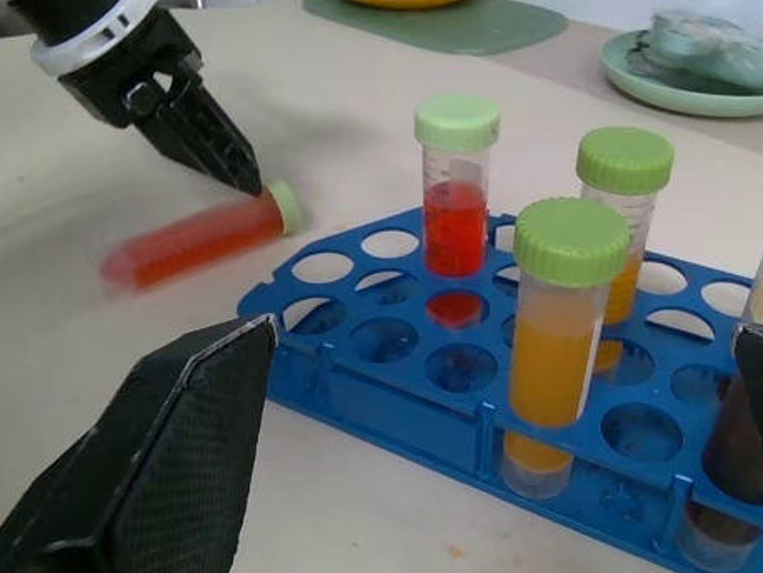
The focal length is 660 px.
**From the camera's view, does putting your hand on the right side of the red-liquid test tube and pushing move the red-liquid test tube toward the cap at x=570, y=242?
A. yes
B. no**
B.

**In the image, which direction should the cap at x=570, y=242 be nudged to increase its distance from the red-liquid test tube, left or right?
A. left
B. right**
B.

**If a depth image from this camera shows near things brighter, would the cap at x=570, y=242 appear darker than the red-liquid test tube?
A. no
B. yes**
A.

